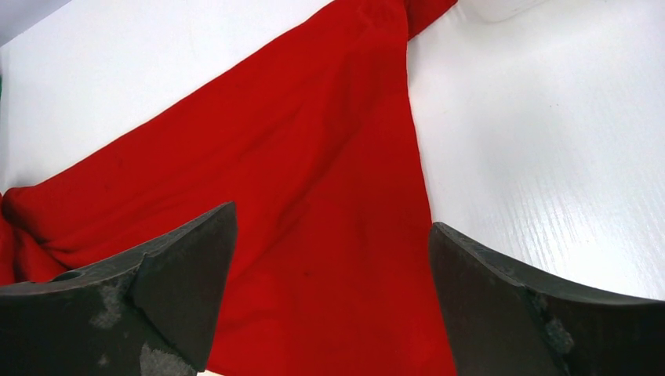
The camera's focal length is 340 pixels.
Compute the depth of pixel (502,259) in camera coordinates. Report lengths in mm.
99 mm
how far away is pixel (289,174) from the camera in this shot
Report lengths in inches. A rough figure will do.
12 in
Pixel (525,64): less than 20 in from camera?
yes
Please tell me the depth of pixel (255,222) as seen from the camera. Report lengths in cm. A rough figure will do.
32 cm
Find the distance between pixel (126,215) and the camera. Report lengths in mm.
382 mm
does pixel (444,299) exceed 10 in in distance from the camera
no
